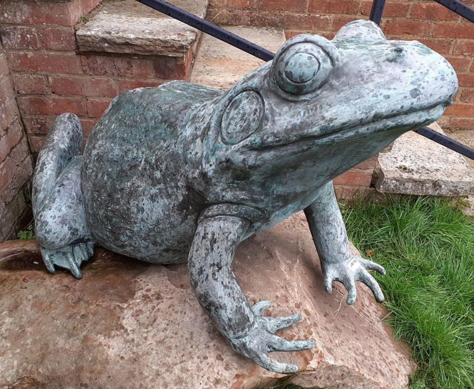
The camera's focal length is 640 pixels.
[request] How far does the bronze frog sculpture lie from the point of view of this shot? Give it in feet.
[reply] 4ft
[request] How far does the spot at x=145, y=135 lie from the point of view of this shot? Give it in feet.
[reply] 5ft
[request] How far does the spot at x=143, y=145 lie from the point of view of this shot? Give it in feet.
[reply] 5ft
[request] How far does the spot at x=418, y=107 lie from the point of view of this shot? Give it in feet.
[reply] 4ft
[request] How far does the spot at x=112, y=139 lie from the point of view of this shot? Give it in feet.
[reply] 5ft
